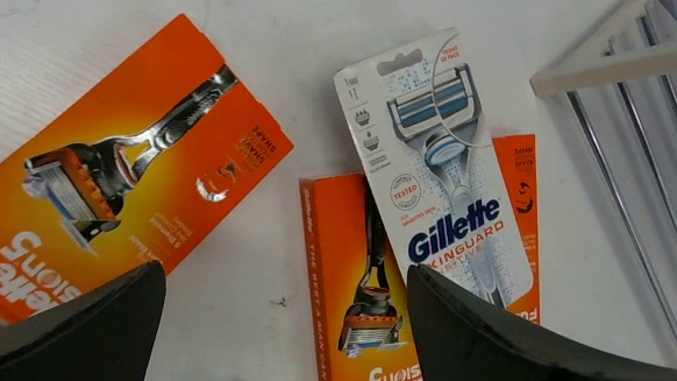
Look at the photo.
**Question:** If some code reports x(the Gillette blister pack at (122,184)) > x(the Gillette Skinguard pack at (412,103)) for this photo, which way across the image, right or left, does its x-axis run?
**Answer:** left

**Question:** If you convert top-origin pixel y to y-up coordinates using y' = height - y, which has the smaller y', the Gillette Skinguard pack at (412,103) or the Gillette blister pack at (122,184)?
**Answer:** the Gillette blister pack

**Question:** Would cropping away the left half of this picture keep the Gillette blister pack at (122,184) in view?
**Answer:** no

